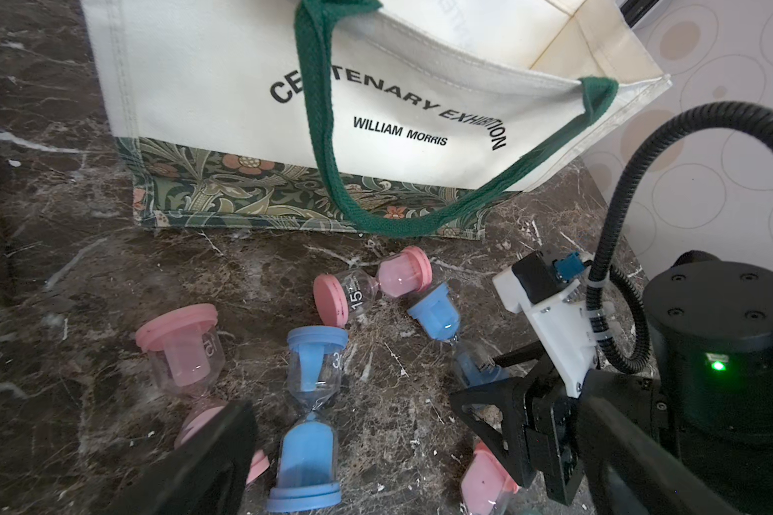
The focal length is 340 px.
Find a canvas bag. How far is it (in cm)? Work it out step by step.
Position in the image: (448, 94)
Edge pixels: (101, 84), (668, 84)
Span in pixels = 668 - 101 = 567 px
True span ≈ 34.2 cm
Depth = focal length × true span / span in pixels = 340 × 34.2 / 567 = 20.5 cm
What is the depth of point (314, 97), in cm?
15.1
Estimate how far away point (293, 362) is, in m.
0.234
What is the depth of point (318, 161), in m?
0.184
